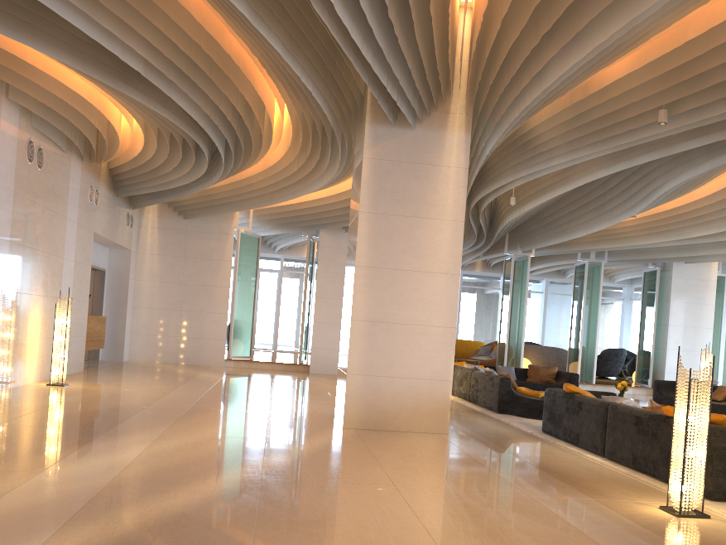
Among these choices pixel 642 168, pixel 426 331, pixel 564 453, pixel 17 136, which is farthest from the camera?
pixel 642 168

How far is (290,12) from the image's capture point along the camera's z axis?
21.0 ft

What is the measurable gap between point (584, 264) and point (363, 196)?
12301mm

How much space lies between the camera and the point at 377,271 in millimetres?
8514

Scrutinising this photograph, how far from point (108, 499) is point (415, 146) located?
18.3ft

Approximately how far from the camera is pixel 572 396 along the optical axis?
838 centimetres

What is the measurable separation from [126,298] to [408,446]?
38.1ft

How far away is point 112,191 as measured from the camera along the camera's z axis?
15151 millimetres

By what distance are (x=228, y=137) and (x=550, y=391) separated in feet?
17.9

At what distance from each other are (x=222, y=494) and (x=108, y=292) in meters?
13.5

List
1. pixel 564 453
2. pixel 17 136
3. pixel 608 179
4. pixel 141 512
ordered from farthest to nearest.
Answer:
1. pixel 608 179
2. pixel 17 136
3. pixel 564 453
4. pixel 141 512

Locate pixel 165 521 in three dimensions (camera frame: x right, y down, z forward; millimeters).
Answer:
(-1094, 1378, 3988)

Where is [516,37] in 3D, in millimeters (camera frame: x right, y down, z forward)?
(1320, -2013, 6494)

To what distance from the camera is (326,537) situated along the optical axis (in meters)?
3.90

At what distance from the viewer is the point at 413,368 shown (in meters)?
8.49

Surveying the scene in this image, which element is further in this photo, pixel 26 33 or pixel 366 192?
pixel 366 192

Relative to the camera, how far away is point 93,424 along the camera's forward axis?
7.27 metres

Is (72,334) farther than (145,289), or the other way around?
(145,289)

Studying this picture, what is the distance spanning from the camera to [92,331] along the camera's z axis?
14.1m

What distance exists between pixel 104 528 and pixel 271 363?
14.3m

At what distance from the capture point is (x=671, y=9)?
229 inches

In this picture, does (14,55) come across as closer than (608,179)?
Yes

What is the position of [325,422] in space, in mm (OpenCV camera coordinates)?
(-453, 1812, 8796)
